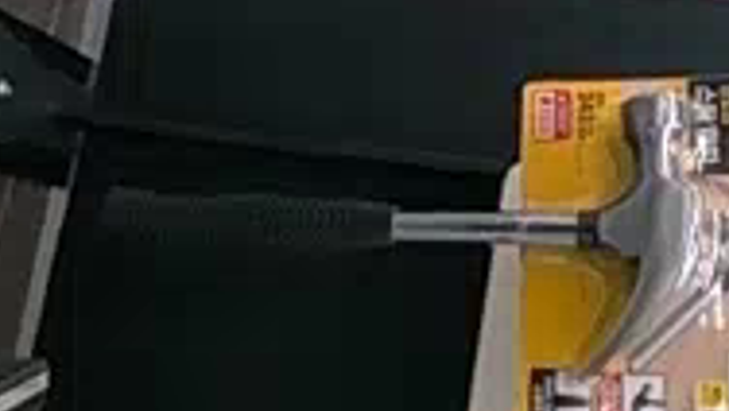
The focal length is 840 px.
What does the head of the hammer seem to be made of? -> Shiny grey metal
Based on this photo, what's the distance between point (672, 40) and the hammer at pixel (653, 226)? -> around 15.6 cm
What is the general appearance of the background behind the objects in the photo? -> The objects appear against a very dark, nearly black background.
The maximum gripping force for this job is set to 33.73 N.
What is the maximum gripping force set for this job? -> The maximum gripping force is set to 33.73 N.
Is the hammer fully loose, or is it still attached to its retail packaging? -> The hammer appears to be still attached to its packaging card.
